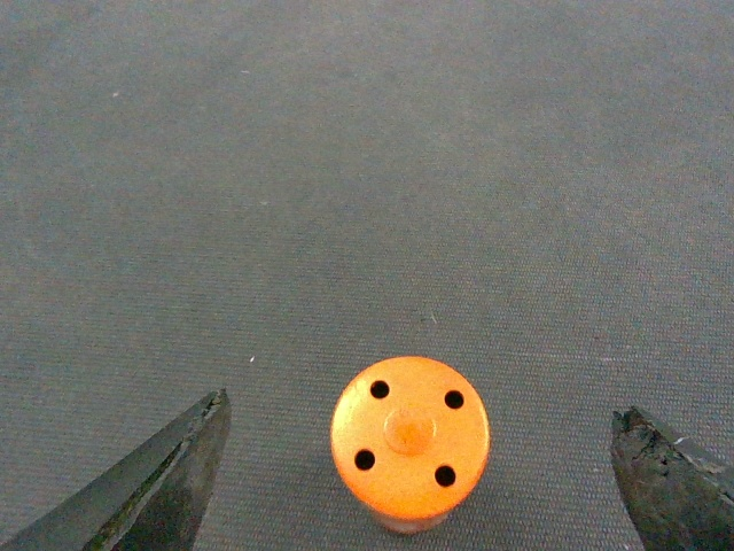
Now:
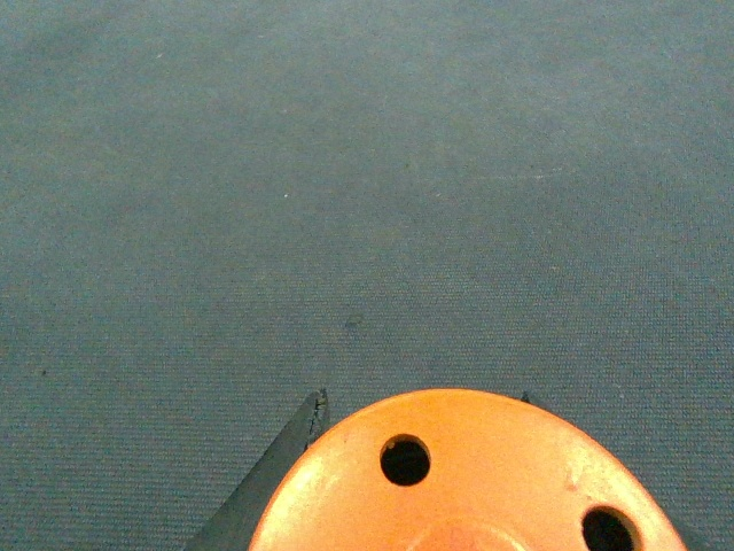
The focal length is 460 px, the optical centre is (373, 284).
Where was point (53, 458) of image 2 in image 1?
out of view
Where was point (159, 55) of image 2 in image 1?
[116, 95]
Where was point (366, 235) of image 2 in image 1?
hidden
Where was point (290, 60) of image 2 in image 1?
[282, 115]
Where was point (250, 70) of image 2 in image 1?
[229, 129]
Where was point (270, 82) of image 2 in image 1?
[253, 151]
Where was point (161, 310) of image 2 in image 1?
out of view
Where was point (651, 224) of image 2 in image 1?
out of view
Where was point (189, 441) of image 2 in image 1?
out of view
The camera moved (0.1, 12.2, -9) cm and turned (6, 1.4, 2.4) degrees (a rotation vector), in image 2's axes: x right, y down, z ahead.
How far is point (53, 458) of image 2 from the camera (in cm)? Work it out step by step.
Match in image 1: out of view, so can't triangulate
Depth: about 21.3 cm
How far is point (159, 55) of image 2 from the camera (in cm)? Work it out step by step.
Match in image 1: (116, 95)
Lens distortion: small
Corrected for the turn = (116, 95) rotated by (-6, -1.4, -2.4) degrees = (104, 158)
Shift in y = 158 - 55 = 103 px
Pixels from centre = 158 - 284 = -126 px
Depth = (focal length * move down - pixels from centre * move ahead) / shift = (460 * 12.2 - (-126) * (-9)) / 103 = (5612 - 1134) / 103 = 4478 / 103 = 43.5 cm
